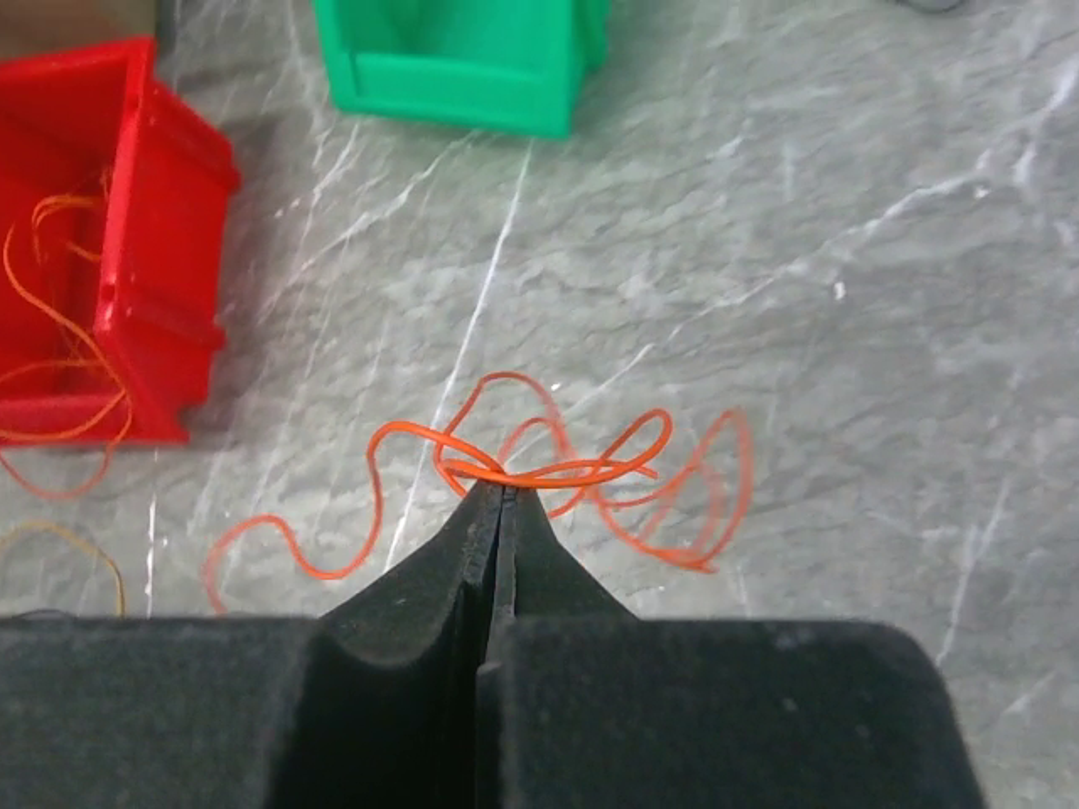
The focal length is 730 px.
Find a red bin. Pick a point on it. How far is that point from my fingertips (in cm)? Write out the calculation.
Where the fingertips would meet: at (502, 493), depth ≈ 14.9 cm
Red bin: at (53, 122), depth ≈ 37.1 cm
Ahead = object depth - fingertip depth = 37.1 - 14.9 = 22.2 cm
Right of the fingertips ≈ -23.9 cm
Down from the fingertips ≈ -16.2 cm
Straight-line distance = √(ahead² + right² + down²) = √(22.2² + (-23.9)² + (-16.2)²) = 36.4 cm
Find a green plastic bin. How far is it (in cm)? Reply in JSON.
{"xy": [474, 66], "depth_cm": 32.5}
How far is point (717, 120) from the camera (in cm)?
34.1
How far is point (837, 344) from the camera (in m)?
0.309
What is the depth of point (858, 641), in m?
0.033
